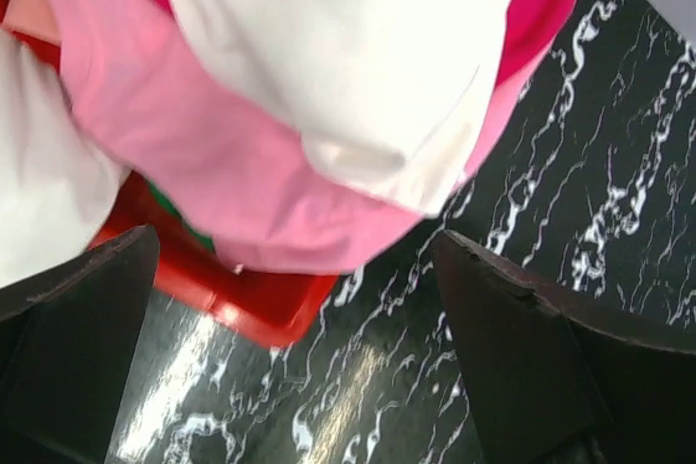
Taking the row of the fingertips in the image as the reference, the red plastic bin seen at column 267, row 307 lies below it.
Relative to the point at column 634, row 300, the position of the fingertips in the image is higher.
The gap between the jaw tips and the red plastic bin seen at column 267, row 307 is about 0.158m.
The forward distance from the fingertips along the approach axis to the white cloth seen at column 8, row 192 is 0.057m.
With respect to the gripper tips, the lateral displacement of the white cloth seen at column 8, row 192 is 0.135m left.
